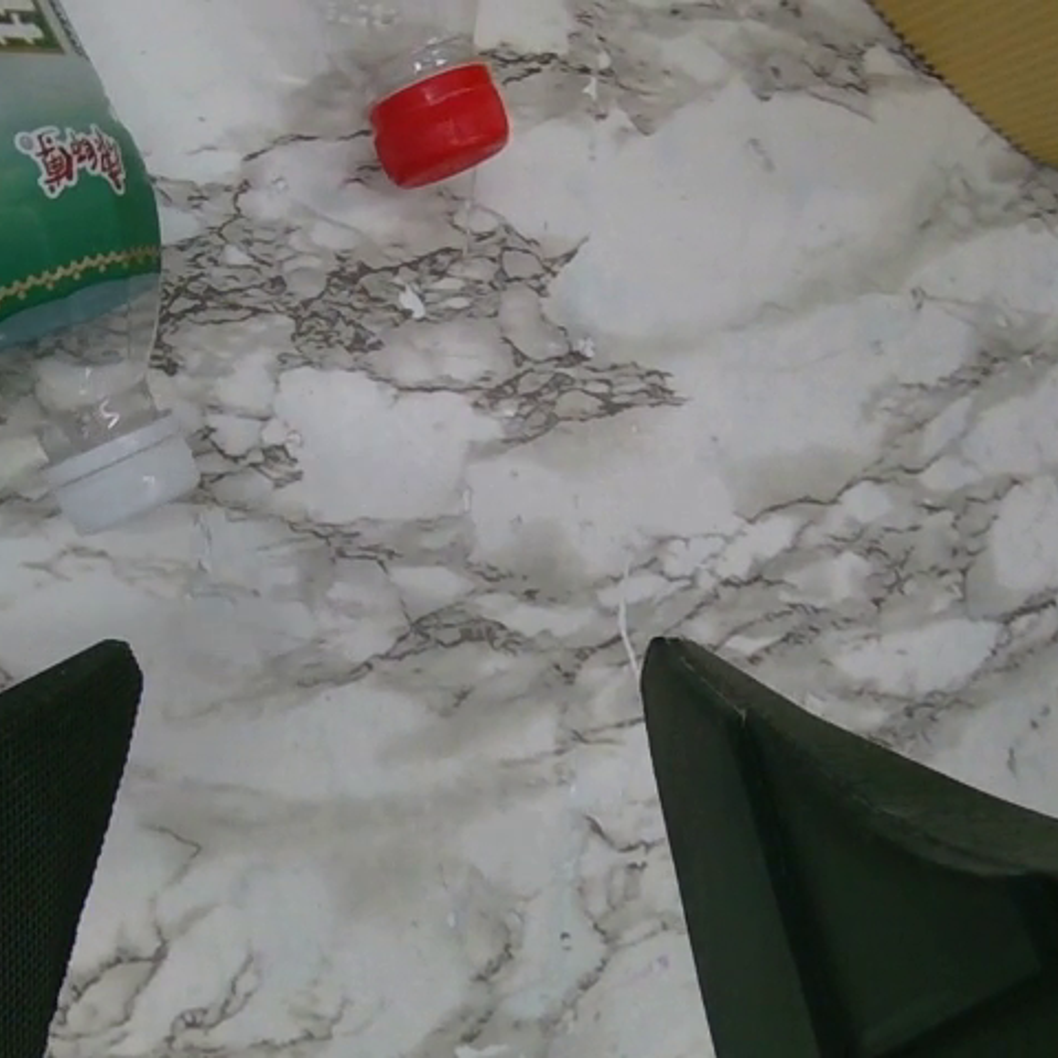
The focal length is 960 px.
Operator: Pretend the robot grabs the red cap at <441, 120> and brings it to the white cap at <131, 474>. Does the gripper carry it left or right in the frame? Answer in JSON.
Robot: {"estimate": "left"}
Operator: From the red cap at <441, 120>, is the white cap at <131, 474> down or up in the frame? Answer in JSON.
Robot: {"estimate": "down"}
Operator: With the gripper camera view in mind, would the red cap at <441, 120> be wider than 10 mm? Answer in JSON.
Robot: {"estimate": true}
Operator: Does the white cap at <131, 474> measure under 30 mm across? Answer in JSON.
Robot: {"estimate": true}
